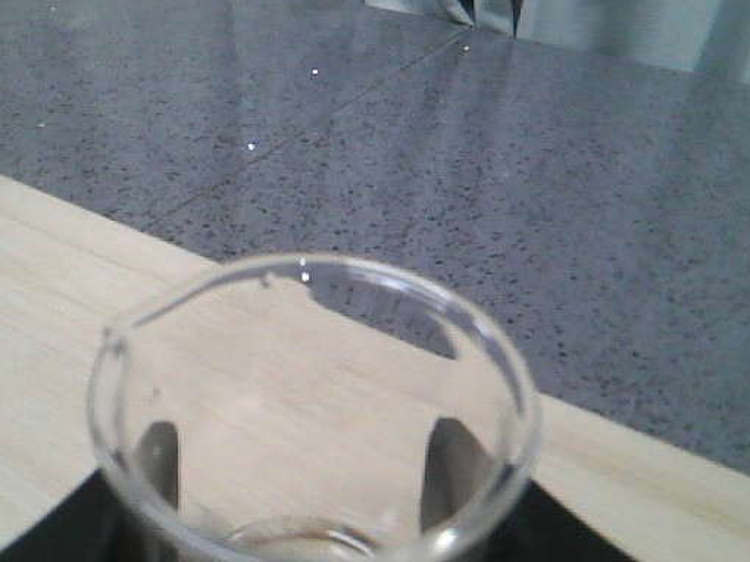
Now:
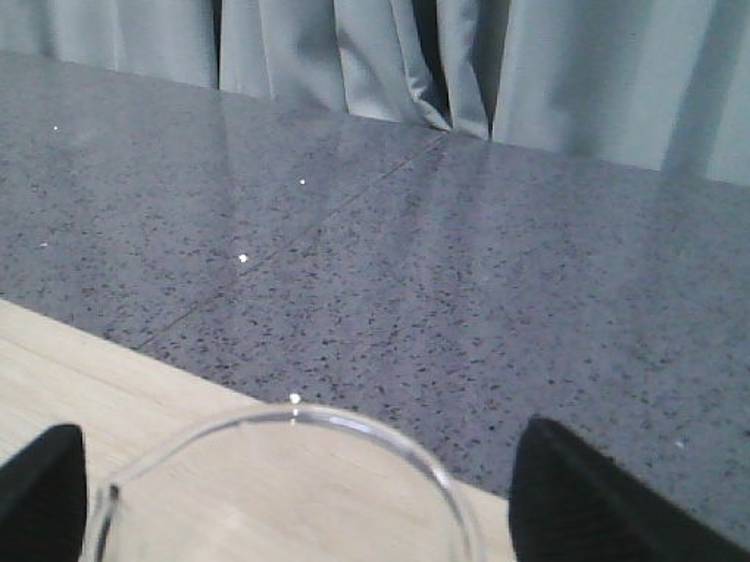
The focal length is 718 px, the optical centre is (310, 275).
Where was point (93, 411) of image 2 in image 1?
[95, 287]
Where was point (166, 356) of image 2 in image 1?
[171, 240]
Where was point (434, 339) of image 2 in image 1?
[452, 232]
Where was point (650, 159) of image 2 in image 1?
[683, 61]
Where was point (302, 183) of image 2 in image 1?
[314, 73]
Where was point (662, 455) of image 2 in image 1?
[687, 352]
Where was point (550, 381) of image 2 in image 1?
[572, 277]
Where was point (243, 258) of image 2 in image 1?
[251, 146]
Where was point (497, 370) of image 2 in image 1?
[518, 264]
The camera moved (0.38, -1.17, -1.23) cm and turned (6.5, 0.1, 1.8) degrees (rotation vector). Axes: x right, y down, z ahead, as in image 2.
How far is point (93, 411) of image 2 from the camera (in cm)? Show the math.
Match in image 1: (95, 287)
Lens distortion: small
Corrected for the turn = (95, 287) rotated by (-6.5, -0.1, -1.8) degrees = (93, 376)
Parallax in y = 376 - 411 = -35 px
Pixels from centre = 376 - 275 = 101 px
Depth = (focal length × move down - pixels from centre × move ahead) / parallax = (718 × (-1.17) - 101 × (-1.23)) / (-35) = (-840.06 - (-124.23)) / (-35) = -715.83 / (-35) = 20.5 cm
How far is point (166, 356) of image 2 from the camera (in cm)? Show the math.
Match in image 1: (171, 240)
Lens distortion: small
Corrected for the turn = (171, 240) rotated by (-6.5, -0.1, -1.8) degrees = (170, 326)
Parallax in y = 326 - 356 = -30 px
Pixels from centre = 326 - 275 = 51 px
Depth = (focal length × move down - pixels from centre × move ahead) / parallax = (718 × (-1.17) - 51 × (-1.23)) / (-30) = (-840.06 - (-62.73)) / (-30) = -777.33 / (-30) = 25.9 cm
